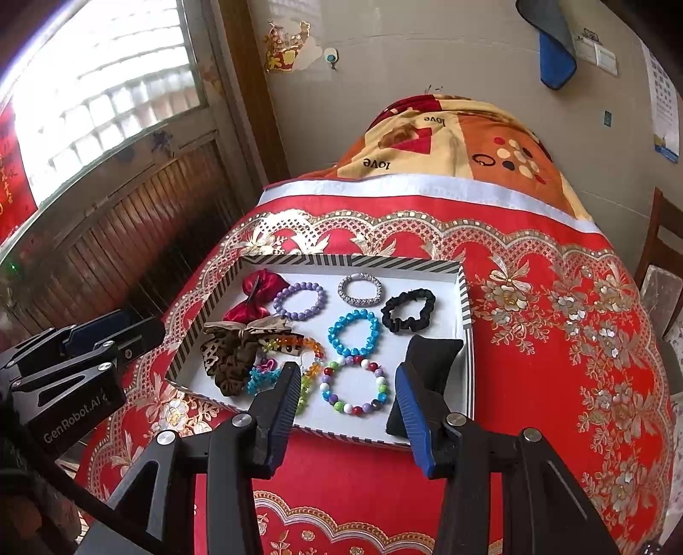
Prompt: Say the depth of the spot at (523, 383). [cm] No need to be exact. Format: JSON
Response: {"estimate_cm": 22}

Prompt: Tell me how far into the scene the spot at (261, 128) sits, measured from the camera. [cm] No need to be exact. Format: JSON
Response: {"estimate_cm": 64}

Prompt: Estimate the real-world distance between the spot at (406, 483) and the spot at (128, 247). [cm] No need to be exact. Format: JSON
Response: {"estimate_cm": 59}

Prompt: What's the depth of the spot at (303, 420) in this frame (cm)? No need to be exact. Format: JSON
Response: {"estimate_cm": 24}

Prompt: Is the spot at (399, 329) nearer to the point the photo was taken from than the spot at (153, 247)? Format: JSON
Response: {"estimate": true}

